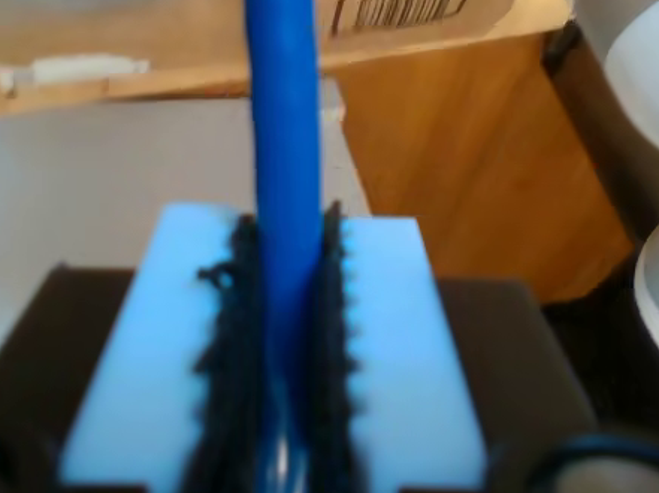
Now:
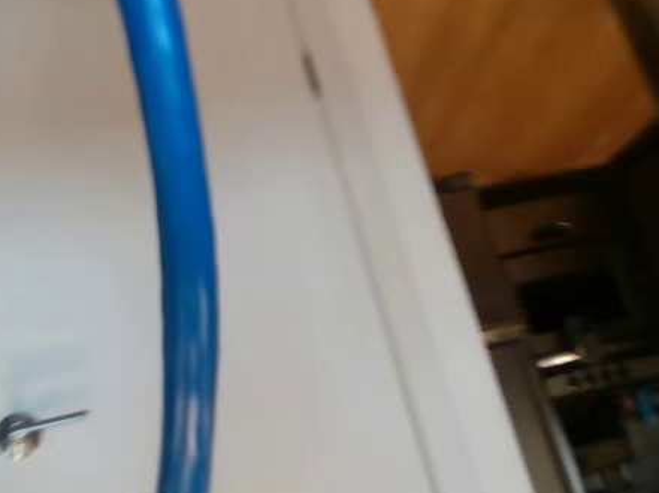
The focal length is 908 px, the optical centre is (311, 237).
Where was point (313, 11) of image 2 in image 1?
hidden
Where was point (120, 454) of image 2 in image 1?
out of view
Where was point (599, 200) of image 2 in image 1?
[584, 335]
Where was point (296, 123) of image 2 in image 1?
hidden
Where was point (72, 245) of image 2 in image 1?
hidden
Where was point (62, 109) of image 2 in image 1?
[42, 257]
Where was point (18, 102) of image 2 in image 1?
out of view
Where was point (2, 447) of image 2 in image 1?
out of view
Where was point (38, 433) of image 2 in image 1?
out of view
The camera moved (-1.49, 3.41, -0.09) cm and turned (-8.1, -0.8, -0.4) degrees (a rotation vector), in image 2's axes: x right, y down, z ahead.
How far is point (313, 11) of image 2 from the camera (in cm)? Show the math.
Same point in image 1: hidden, so can't triangulate
Depth by eye ≈ 218.1 cm
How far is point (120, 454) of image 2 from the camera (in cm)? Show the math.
Same point in image 1: out of view, so can't triangulate
Depth by eye ≈ 154.4 cm
